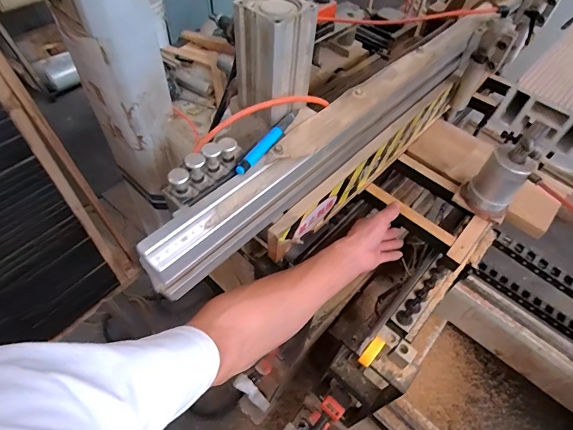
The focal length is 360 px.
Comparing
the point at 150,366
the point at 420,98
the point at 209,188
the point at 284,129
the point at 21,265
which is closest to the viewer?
the point at 150,366

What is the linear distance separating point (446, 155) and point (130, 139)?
83.4cm

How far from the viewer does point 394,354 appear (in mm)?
581

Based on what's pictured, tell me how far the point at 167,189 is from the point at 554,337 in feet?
5.002

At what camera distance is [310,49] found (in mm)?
392

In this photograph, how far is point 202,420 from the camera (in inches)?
53.29

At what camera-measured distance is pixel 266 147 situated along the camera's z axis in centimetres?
39.7

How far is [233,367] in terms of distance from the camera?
1.263 ft

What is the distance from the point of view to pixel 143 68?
0.831m

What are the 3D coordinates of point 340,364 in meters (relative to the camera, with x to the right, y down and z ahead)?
(0.117, 0.324, 0.772)

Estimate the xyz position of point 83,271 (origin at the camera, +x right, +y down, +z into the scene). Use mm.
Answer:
(-440, 123, 773)

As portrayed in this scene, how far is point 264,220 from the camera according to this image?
16.70 inches

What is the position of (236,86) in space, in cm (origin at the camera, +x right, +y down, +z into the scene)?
(-6.2, -16.0, 44.6)

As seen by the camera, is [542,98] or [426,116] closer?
[542,98]

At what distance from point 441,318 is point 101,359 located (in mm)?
1530

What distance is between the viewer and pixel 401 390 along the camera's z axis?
0.571 metres

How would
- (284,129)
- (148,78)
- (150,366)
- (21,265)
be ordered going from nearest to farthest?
(150,366)
(284,129)
(21,265)
(148,78)

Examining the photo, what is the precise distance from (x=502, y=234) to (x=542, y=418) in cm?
75.2

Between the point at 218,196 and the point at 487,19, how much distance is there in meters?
0.647

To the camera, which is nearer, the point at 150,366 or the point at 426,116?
the point at 150,366

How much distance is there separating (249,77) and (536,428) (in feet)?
5.778

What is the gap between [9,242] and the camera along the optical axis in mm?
592

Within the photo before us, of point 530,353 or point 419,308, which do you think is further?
point 530,353
